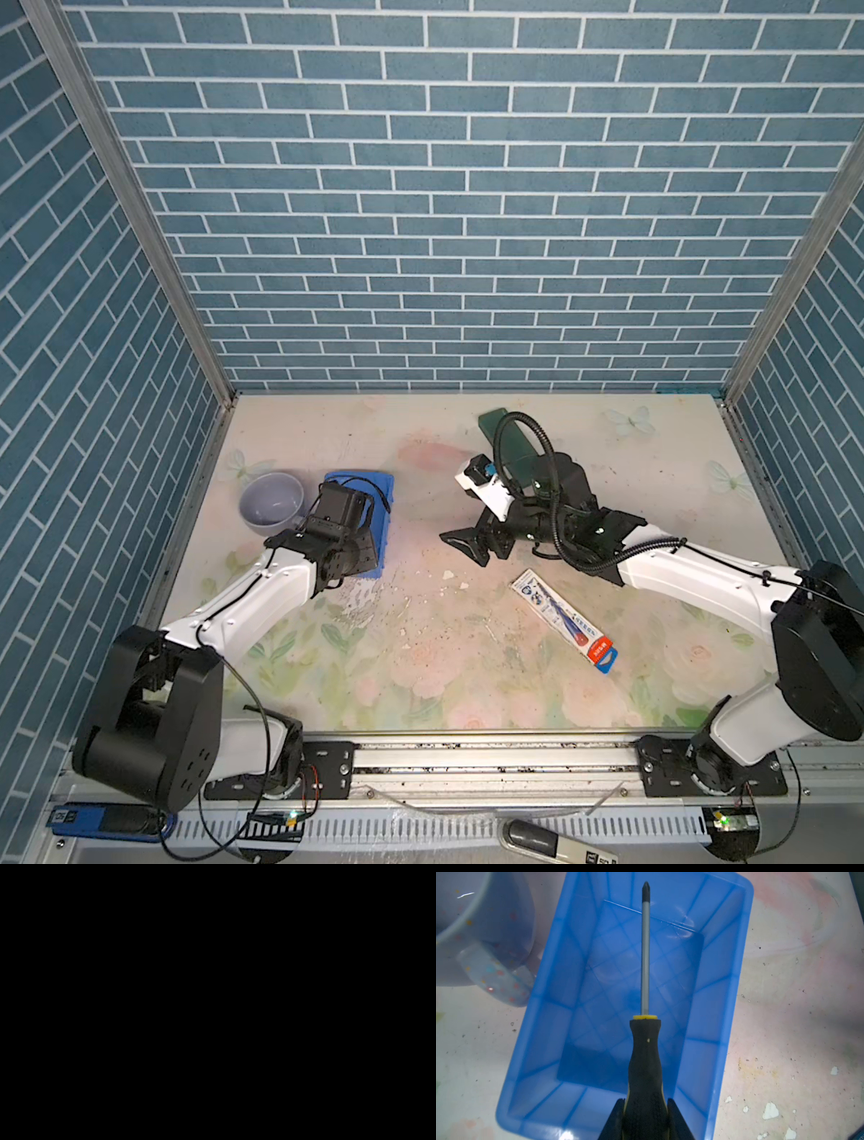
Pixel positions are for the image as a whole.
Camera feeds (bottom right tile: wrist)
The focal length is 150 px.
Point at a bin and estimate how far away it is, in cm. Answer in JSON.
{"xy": [735, 993], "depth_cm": 10.9}
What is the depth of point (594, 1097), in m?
0.136
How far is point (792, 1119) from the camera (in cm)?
17.3
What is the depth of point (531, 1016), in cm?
9.0
